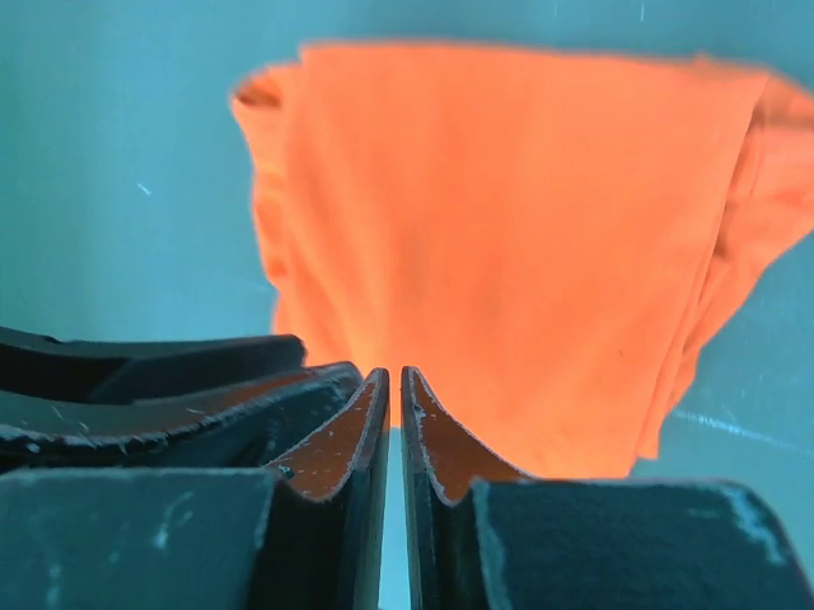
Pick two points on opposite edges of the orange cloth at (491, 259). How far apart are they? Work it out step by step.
Physical span ≈ 24.3 cm
Opposite edges: (260, 246), (758, 275)
Apparent span = √((758 − 260)² + (275 − 246)²) = 499 px
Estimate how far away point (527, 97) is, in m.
0.207
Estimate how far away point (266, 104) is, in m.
0.264
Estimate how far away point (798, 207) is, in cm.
19.1
